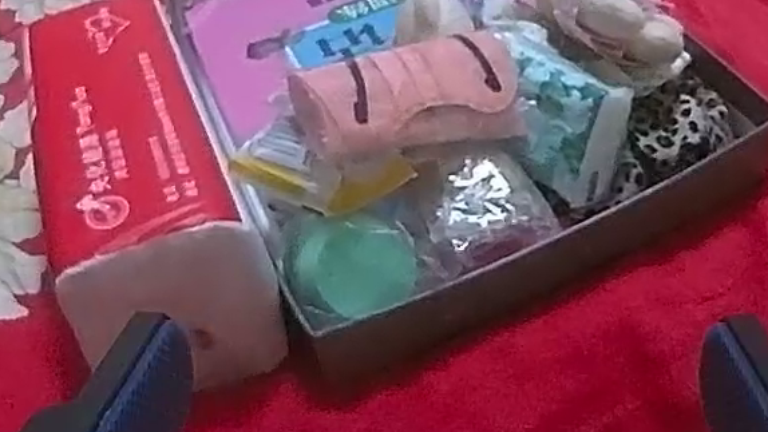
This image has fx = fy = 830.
<question>The shallow dark tray at pixel (752, 126) is where the rolled pink cloth at pixel (404, 99) has to end up. Which way does it move, left or right?
[a] left
[b] right</question>
<answer>b</answer>
<question>Is the rolled pink cloth at pixel (404, 99) less than 2 cm wide from edge to edge?
[a] Yes
[b] No</question>
<answer>b</answer>
